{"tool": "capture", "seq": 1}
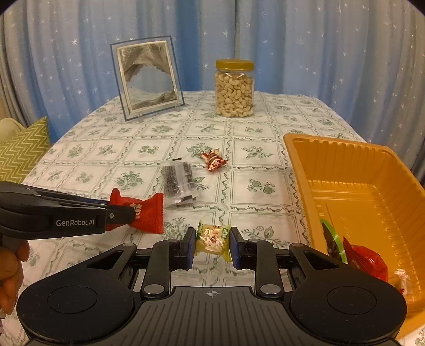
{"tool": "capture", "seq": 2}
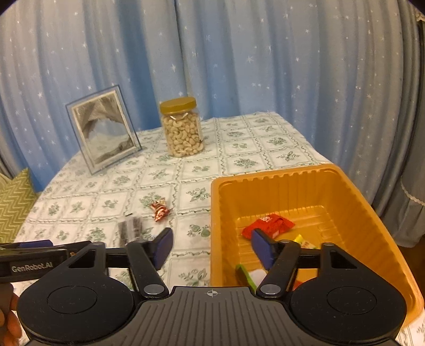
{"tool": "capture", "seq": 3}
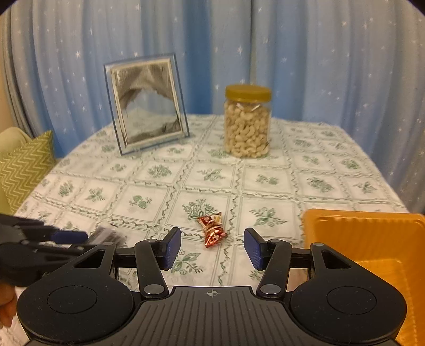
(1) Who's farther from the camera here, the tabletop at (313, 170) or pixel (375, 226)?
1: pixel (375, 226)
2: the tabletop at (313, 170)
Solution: 2
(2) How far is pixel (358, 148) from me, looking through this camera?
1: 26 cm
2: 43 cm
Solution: 2
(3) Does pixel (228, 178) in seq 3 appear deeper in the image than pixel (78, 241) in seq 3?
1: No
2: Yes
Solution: 2
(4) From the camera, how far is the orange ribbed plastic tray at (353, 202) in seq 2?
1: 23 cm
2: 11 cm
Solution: 1
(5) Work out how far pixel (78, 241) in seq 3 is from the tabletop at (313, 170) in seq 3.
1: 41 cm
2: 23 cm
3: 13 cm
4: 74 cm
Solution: 1
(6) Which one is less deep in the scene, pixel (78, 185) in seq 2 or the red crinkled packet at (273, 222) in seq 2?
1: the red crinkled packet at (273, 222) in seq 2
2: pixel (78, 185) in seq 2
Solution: 1
